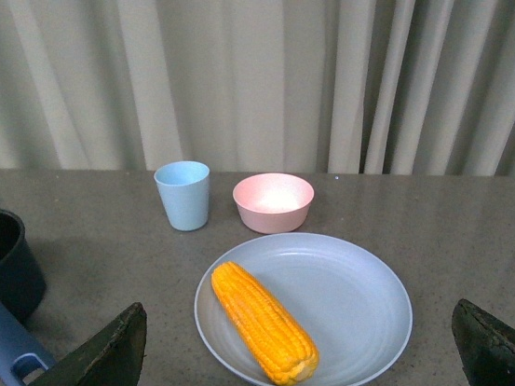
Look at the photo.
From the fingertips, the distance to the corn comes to 23.1 centimeters.
